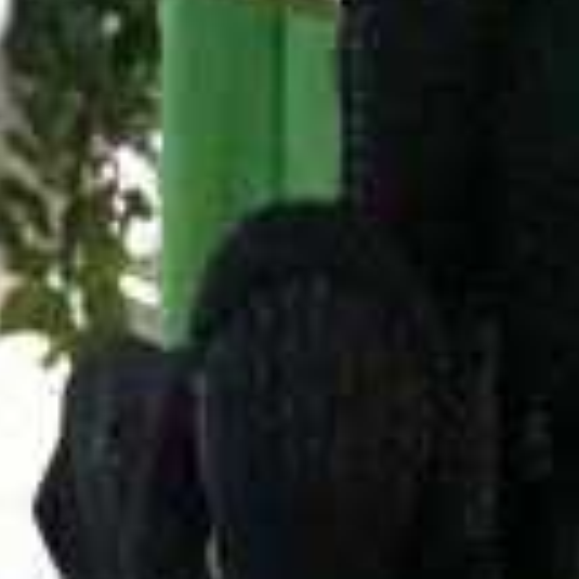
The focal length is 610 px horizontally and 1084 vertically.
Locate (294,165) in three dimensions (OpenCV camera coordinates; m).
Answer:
(0.014, -0.138, 1.250)

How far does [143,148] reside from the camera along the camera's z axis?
292.0 cm

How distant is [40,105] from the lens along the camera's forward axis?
2.73 meters

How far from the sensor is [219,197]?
49.67 inches

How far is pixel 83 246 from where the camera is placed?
2.86m

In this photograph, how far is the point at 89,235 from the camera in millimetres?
2857

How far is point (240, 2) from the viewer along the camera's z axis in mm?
1257

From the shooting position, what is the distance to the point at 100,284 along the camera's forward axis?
2892mm

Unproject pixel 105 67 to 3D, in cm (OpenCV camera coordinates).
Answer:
(-78.7, -53.3, 277.9)

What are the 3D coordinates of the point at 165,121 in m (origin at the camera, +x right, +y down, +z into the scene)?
(-0.245, -0.186, 1.273)

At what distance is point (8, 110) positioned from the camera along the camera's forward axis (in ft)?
8.98

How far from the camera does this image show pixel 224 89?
1.26 m
